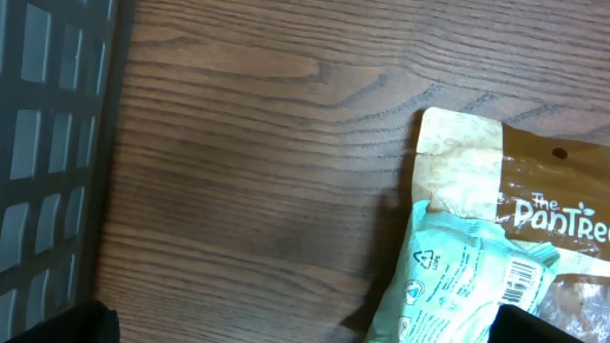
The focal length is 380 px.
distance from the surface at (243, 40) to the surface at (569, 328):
24.0 centimeters
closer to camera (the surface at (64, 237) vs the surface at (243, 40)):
the surface at (64, 237)
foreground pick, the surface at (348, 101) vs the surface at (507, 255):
the surface at (507, 255)
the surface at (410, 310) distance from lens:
18.3 centimeters
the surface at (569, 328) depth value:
20.0 centimeters
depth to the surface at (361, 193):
23.3 centimeters
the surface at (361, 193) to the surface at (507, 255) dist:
8.4 centimeters
